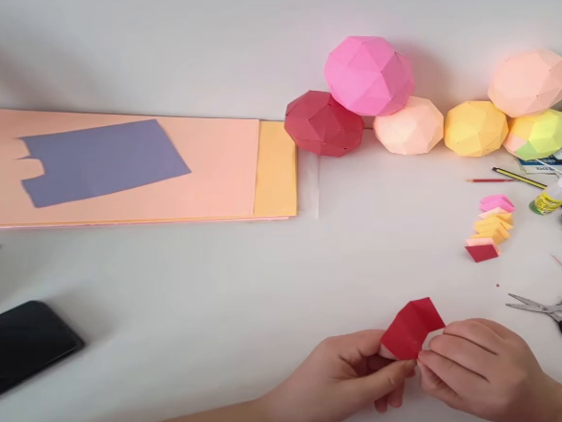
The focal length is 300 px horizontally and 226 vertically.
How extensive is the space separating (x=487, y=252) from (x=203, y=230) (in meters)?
0.314

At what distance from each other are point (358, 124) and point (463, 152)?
147mm

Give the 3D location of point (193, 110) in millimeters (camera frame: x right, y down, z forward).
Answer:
(-97, -170, 520)

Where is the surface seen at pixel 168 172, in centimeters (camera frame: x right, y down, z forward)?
(-11.3, -5.4, 45.4)

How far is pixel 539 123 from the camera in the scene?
0.332m

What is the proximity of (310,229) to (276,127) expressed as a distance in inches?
8.49

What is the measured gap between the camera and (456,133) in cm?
37.3

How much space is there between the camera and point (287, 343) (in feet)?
0.941

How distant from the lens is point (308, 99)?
0.395m

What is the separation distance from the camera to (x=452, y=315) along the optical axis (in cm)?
26.0

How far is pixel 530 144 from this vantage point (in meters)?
0.346

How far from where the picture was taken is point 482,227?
314mm

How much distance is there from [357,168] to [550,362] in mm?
381

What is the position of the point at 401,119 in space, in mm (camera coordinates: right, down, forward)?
(139, -150, 370)

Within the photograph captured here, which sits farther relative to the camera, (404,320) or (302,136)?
(302,136)

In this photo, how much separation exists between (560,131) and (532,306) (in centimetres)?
31.8

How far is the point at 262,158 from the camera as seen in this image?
455 millimetres

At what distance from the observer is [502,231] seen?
0.993ft

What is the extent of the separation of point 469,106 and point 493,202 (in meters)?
0.168
